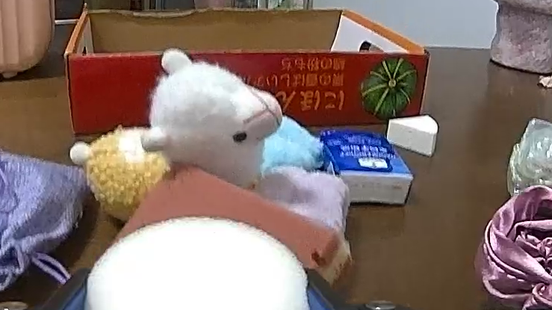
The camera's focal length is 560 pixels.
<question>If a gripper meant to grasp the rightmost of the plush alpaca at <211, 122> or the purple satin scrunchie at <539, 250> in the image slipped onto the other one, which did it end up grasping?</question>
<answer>the plush alpaca</answer>
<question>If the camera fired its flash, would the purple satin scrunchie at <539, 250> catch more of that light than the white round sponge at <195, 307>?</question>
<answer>no</answer>
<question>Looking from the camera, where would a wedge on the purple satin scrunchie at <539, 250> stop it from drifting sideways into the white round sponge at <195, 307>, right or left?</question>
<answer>left</answer>
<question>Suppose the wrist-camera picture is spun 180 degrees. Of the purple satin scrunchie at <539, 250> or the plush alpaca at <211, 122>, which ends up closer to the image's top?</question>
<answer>the purple satin scrunchie</answer>
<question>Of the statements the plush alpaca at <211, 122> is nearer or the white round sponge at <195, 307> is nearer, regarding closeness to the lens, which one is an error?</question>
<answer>the plush alpaca is nearer</answer>
